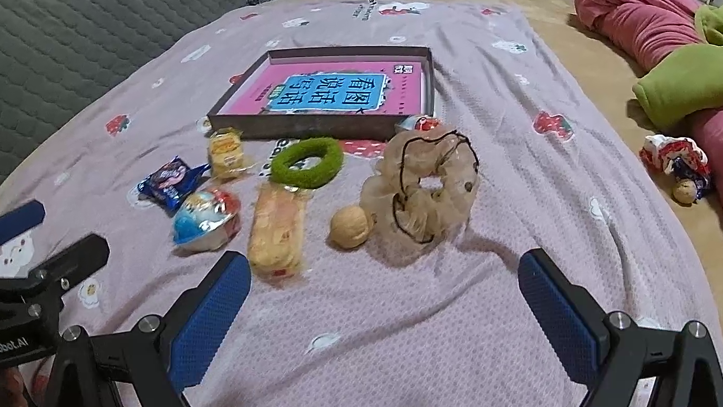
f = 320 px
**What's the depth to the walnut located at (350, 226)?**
24 centimeters.

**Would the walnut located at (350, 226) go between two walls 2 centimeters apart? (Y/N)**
N.

